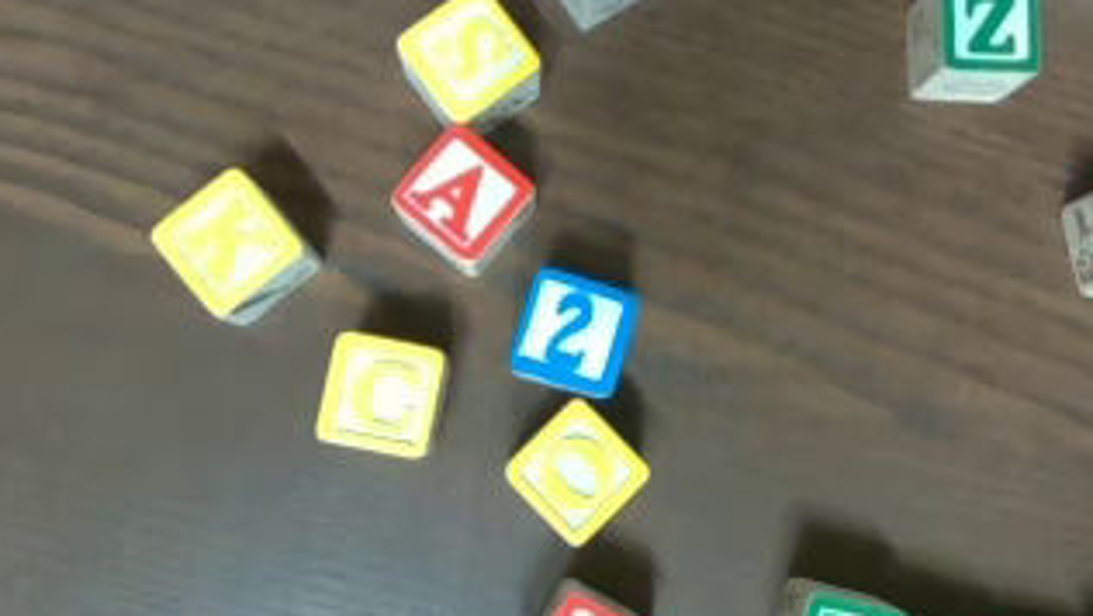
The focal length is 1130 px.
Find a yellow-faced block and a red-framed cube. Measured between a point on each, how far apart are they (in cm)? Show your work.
Yellow-faced block: at (579, 475), depth ≈ 30.7 cm
Red-framed cube: at (465, 198), depth ≈ 30.9 cm
Offset across the image ≈ 8.2 cm
Depth offset = 30.9 − 30.7 = 0.2 cm
Distance = √(offset across the image² + depth offset²) = √(8.2² + 0.2²) = 8.2 cm
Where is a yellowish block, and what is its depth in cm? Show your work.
Pixel: (465, 50)
Edges: (433, 11), (508, 115)
Span in pixels = √((508 − 433)² + (115 − 11)²) = 128 px
True span ≈ 3.5 cm
Distance from the camera = focal length × true span / span in pixels = 1130 × 3.5 / 128 = 30.9 cm
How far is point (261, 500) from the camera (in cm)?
32.7
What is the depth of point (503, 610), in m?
0.332
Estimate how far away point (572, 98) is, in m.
0.345
